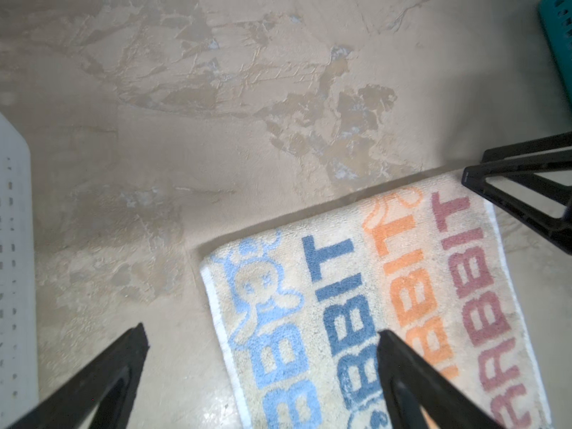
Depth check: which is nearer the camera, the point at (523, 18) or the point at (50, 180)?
the point at (50, 180)
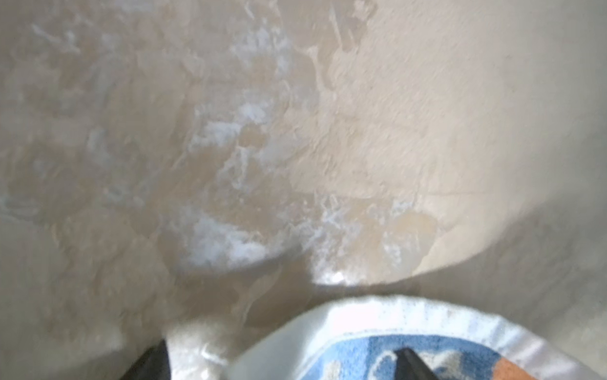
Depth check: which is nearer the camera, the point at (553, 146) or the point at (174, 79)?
the point at (174, 79)
